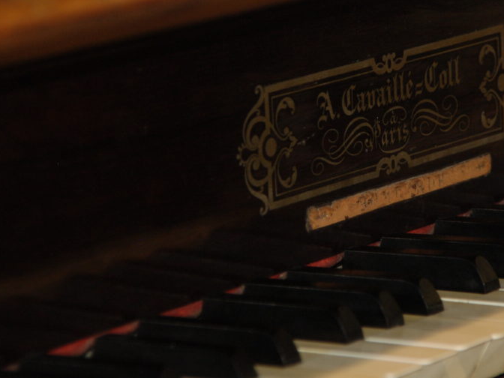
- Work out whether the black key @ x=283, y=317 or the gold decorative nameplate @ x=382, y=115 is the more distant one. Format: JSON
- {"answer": "gold decorative nameplate"}
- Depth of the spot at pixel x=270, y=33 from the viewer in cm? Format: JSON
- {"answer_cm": 69.5}
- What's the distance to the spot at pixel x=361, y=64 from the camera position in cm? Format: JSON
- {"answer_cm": 73.0}
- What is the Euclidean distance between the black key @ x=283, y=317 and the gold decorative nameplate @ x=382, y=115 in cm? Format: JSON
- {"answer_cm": 13.5}
